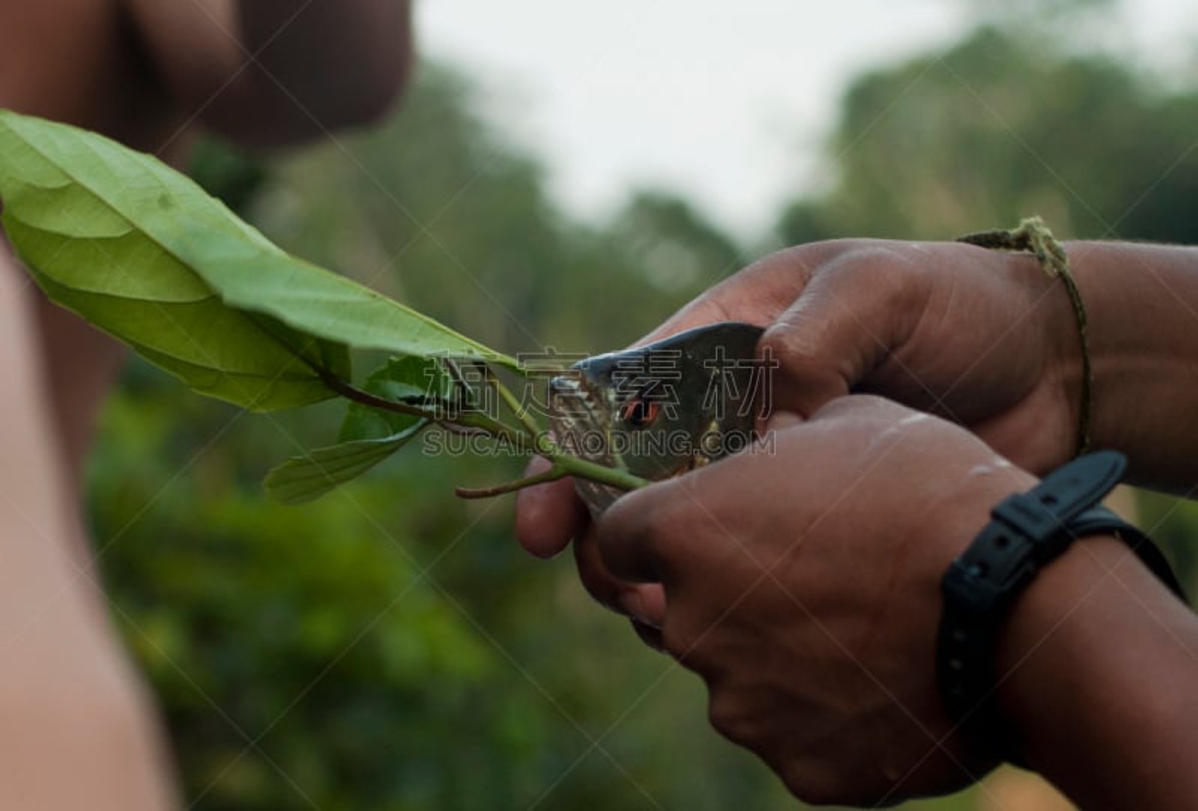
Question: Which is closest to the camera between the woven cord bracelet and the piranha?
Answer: The piranha.

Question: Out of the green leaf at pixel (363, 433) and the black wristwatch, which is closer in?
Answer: The black wristwatch.

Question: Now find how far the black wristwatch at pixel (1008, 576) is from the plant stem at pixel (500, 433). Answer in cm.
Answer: 12.9 centimeters.

